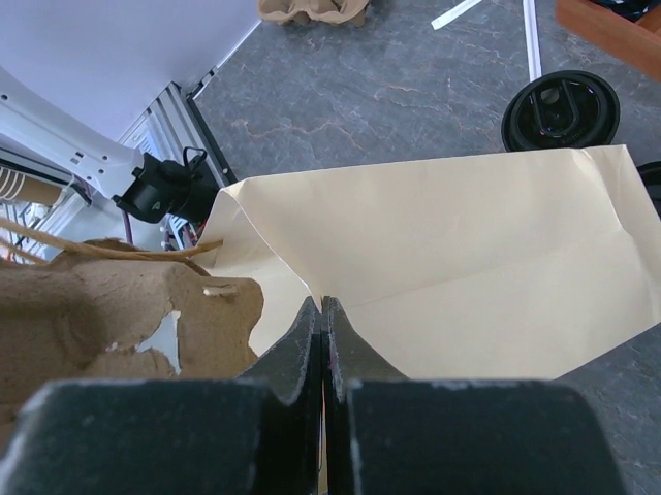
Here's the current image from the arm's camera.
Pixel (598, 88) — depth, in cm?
32.1 centimetres
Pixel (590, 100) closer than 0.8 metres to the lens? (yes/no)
yes
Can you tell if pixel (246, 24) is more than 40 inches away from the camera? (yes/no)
no
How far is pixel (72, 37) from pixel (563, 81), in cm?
73.0 centimetres
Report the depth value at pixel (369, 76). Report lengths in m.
0.566 metres
